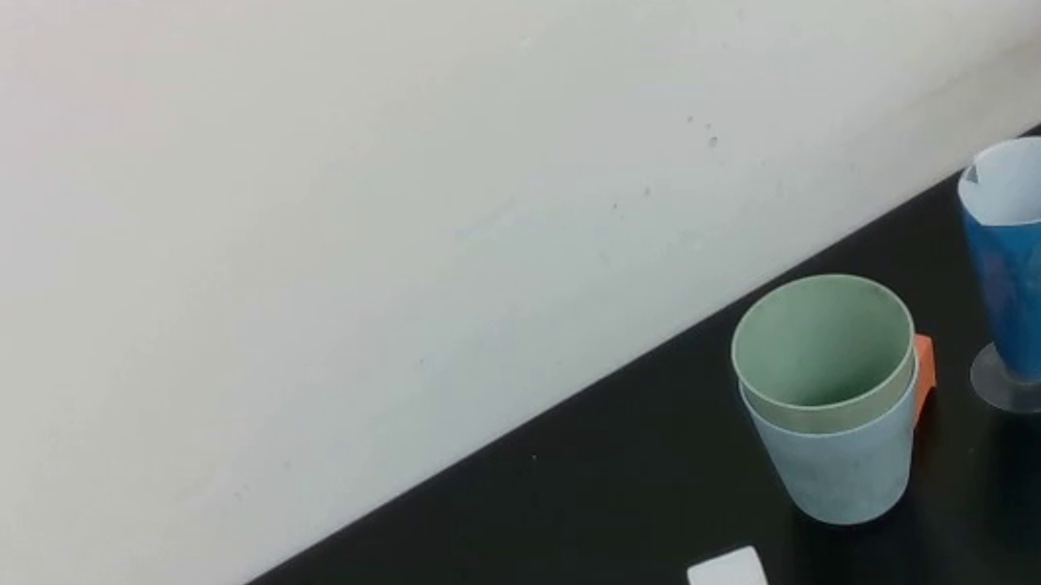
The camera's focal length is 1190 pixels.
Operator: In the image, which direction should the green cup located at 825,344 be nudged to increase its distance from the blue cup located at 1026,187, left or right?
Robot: left
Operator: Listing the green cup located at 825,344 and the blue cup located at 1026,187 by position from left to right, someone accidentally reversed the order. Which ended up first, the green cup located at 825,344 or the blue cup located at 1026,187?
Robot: the blue cup
